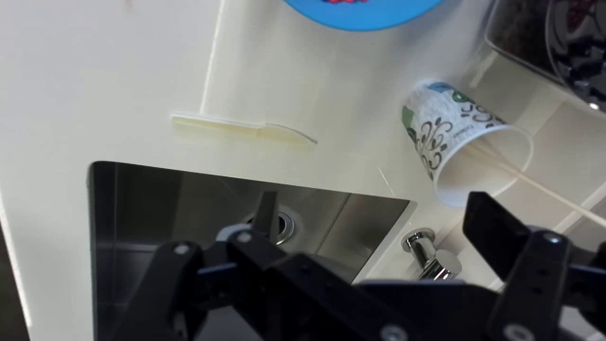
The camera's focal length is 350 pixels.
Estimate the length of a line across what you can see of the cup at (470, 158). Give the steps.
Real size ~ 12.5 cm
Edges: (401, 115), (512, 184)
Size in pixels = sqrt((512 - 401)**2 + (184 - 115)**2) = 131 px
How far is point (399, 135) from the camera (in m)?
0.404
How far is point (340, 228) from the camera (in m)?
0.500
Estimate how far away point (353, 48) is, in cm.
32.3
